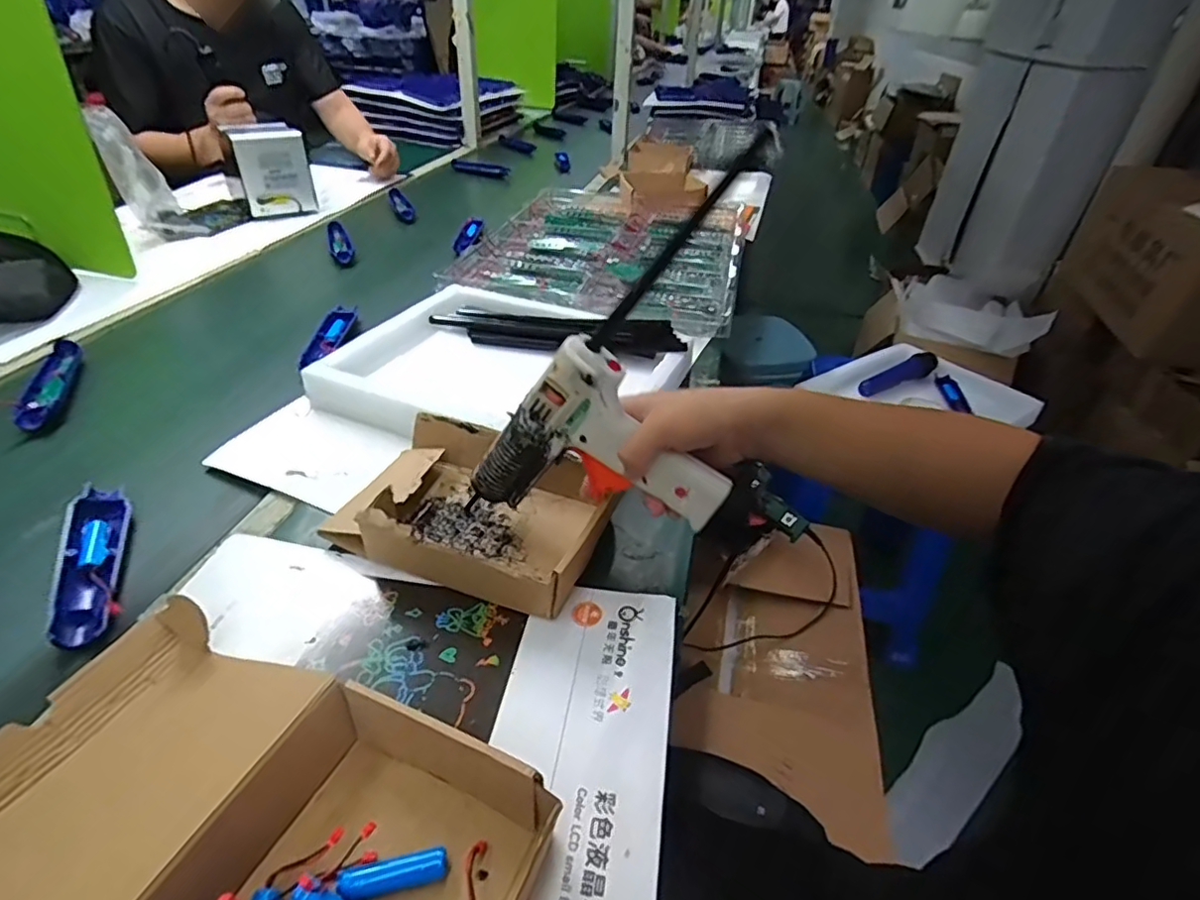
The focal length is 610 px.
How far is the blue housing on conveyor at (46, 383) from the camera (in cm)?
67.2
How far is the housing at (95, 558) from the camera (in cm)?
47.5
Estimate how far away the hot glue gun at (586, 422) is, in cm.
44.5
